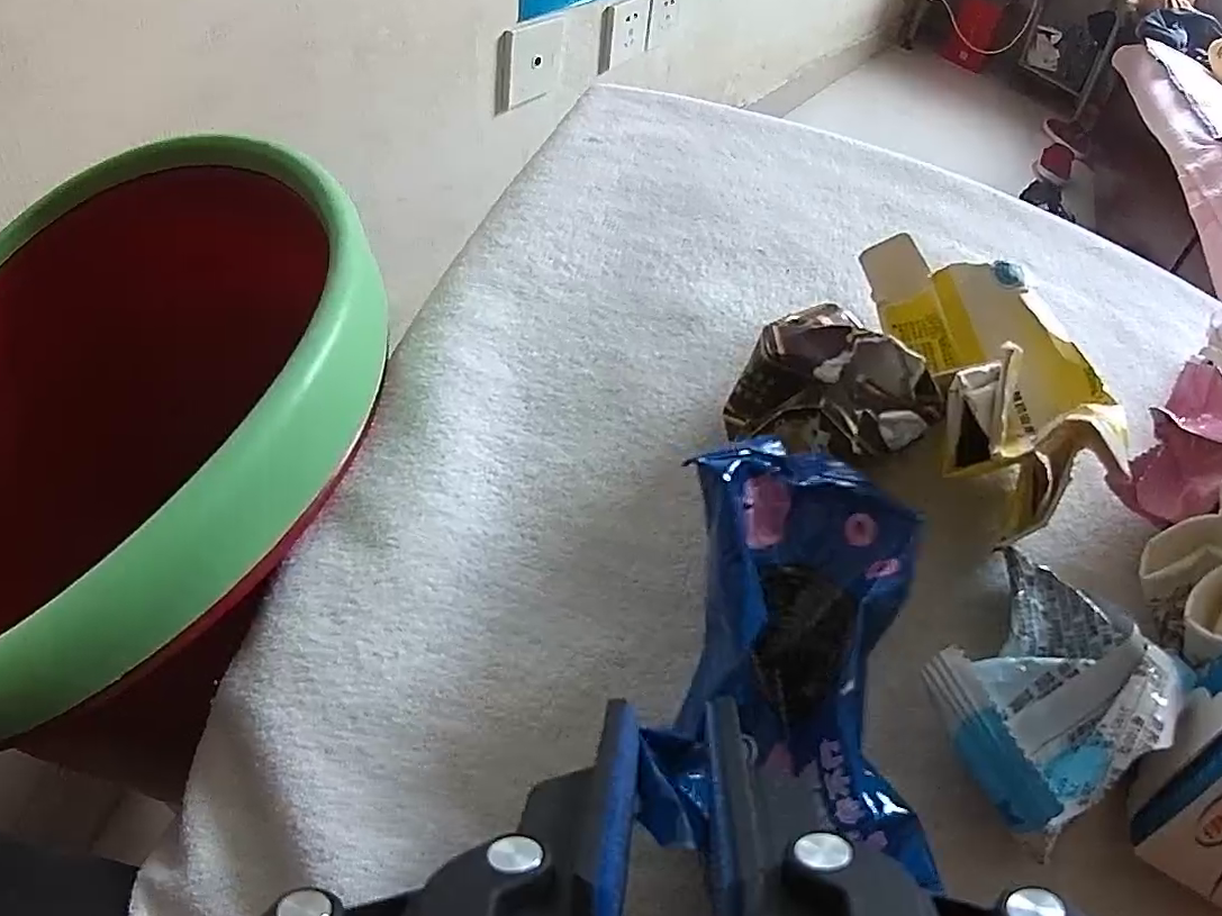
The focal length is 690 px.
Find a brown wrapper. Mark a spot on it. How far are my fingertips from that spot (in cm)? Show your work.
Where the fingertips would meet: pixel (677, 731), depth ≈ 13.1 cm
Brown wrapper: pixel (823, 381), depth ≈ 16.3 cm
Ahead = object depth - fingertip depth = 16.3 - 13.1 = 3.2 cm
Right of the fingertips ≈ 3.6 cm
Down from the fingertips ≈ -7.6 cm
Distance = sqrt(ahead^2 + right^2 + down^2) = sqrt(3.2^2 + 3.6^2 + (-7.6)^2) = 9.0 cm
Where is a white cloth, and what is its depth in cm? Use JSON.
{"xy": [498, 574], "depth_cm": 15.9}
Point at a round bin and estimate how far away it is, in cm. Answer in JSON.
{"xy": [92, 458], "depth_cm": 25.8}
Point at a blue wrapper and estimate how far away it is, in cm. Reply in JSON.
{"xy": [809, 554], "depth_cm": 13.6}
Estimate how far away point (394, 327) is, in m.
0.598
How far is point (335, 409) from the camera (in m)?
0.155
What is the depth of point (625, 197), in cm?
24.7
